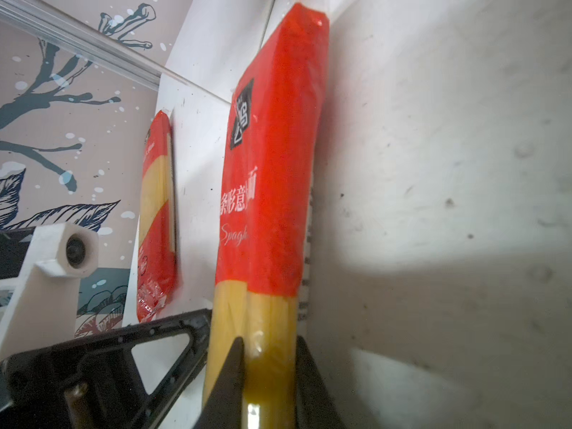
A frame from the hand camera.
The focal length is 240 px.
Find the depth of point (292, 251).
0.086m
Point (370, 233) to point (292, 251), how far?
0.031m
Find the real distance, not the image one, between point (155, 207) and point (481, 156).
0.301m
Find the distance between point (72, 87) and the camera.
0.494m
Tell me the distance from the viewpoint to point (364, 215).
0.096m
Distance of point (251, 332) from the lens?
0.082m
